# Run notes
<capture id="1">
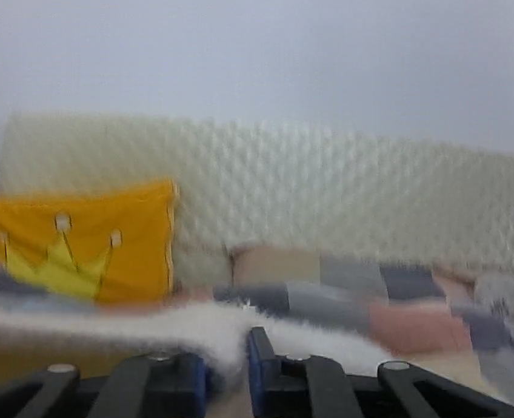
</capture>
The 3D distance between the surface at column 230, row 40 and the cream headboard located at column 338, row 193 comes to 0.58 m.
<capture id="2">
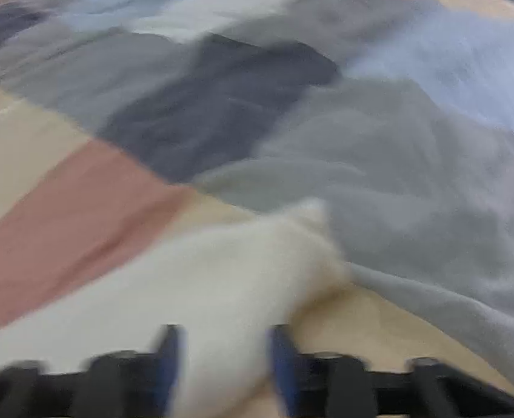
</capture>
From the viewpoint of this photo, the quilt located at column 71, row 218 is 0.31 m away.
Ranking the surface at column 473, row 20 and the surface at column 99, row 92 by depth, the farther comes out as the surface at column 99, row 92.
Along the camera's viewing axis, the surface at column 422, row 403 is 0.07 m out.
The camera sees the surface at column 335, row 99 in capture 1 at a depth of 1.34 m.
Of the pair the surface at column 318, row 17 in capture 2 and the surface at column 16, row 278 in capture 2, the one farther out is the surface at column 318, row 17 in capture 2.
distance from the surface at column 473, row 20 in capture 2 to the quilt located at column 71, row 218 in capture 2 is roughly 0.38 m
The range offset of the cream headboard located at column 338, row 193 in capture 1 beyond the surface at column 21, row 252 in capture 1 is 0.18 m.
